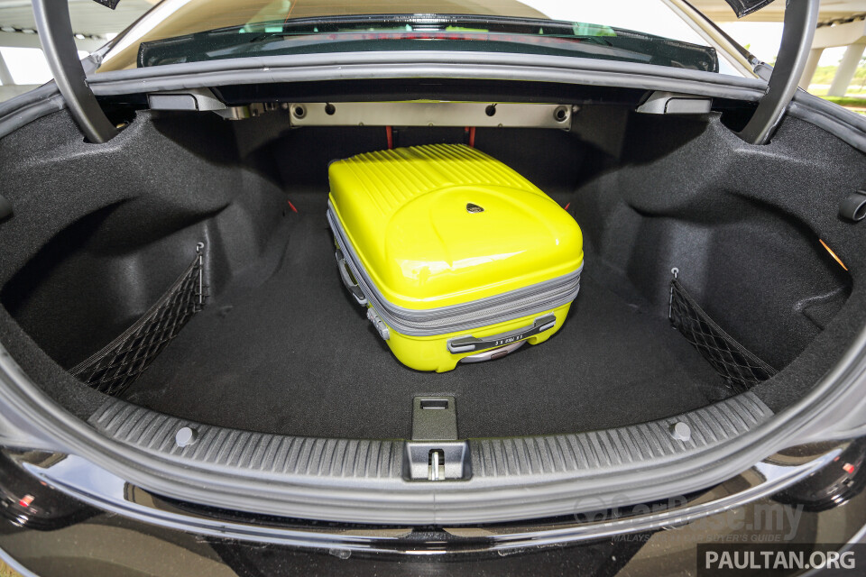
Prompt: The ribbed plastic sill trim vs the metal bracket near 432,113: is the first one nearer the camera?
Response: Yes.

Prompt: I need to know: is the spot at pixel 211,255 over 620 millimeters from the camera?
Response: Yes.

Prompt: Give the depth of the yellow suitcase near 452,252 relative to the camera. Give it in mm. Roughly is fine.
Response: 881 millimeters.

